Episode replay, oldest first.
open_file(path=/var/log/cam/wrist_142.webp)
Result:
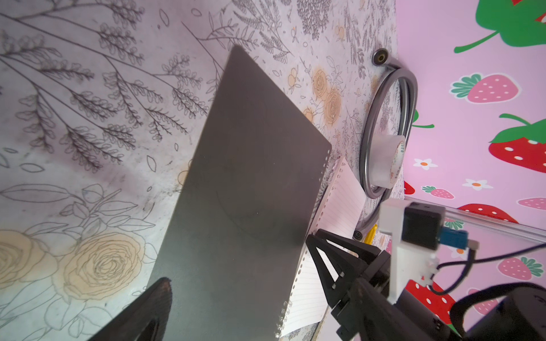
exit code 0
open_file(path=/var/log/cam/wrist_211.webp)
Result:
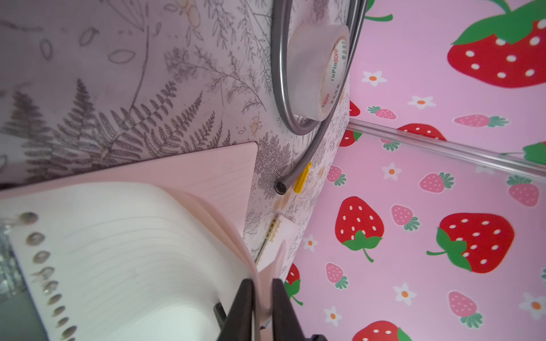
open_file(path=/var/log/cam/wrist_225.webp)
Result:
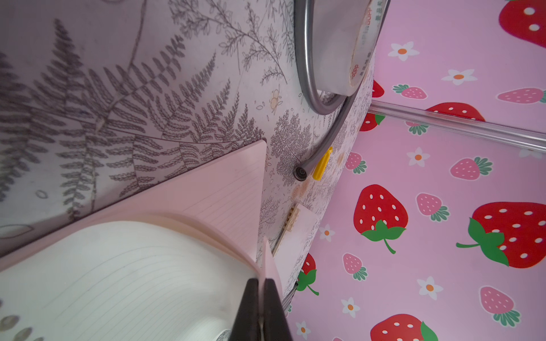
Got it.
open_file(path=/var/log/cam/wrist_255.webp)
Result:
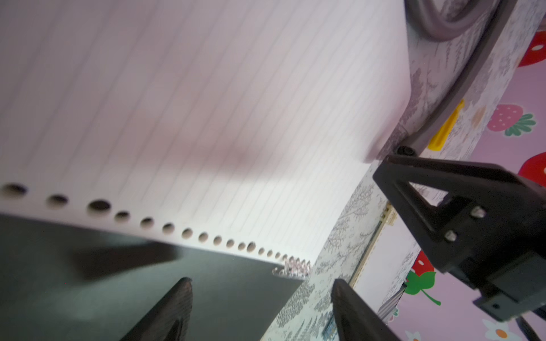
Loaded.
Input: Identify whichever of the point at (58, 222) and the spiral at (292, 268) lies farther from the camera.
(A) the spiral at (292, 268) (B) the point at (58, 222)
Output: A
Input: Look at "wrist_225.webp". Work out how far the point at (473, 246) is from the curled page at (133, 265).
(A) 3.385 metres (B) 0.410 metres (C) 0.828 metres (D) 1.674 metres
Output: C
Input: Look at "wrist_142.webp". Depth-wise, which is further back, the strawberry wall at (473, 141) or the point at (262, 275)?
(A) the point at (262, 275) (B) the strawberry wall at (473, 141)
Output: B
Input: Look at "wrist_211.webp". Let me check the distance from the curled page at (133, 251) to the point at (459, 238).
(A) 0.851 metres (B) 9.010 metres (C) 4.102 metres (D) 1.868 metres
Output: A
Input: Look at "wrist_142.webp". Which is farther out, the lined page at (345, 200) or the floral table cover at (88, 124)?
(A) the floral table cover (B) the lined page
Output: B
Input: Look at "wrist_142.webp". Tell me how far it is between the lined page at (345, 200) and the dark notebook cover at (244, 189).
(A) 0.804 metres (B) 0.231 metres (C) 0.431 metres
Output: B
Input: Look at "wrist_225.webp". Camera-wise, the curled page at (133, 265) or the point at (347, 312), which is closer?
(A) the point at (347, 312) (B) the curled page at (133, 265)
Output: B
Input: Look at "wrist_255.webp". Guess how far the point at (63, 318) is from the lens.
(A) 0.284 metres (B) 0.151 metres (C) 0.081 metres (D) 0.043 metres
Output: C
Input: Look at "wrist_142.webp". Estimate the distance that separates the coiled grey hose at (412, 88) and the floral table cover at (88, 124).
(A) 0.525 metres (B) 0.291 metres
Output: A
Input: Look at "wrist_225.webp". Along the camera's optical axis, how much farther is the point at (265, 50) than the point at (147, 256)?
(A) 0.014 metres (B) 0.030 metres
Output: B
